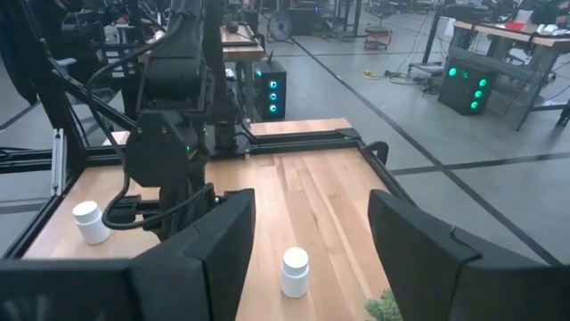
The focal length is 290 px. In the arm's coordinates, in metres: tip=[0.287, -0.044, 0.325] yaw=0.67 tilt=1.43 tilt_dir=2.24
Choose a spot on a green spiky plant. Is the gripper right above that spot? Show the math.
Green spiky plant: pixel (385, 308)
Where the gripper would land: below the image
Offset right in the image ~ 0.107 m
Offset up in the image ~ 0.114 m
Image right, in the arm's axes = (cos(yaw), sin(yaw)) = (cos(0.67), sin(0.67)) = (0.784, 0.621)
Image up, in the arm's axes = (-sin(yaw), cos(yaw)) = (-0.621, 0.784)
Move = offset right * image right + offset up * image up = 0.107 * (0.784, 0.621) + 0.114 * (-0.621, 0.784) = (0.013, 0.156) m
Target = tip + move = (0.287, -0.044) + (0.013, 0.156) = (0.300, 0.112) m
Length of the move = sqrt(0.013**2 + 0.156**2) = 0.157 m
Lined up (within 0.02 m)? 0.157 >= 0.02, so no
